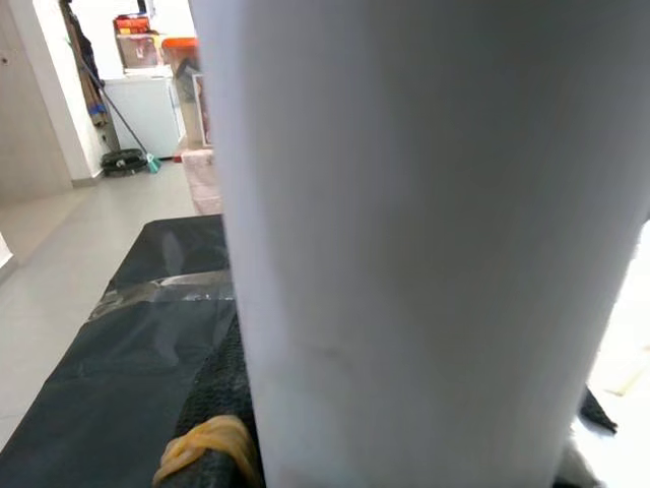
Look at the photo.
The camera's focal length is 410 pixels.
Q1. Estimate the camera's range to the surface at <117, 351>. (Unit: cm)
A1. 38.5 cm

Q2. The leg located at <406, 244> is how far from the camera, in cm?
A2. 5.4 cm

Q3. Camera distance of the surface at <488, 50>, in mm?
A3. 46 mm

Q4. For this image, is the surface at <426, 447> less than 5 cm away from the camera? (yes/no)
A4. no

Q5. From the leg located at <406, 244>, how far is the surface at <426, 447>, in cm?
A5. 3.5 cm

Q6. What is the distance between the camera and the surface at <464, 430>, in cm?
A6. 6.4 cm

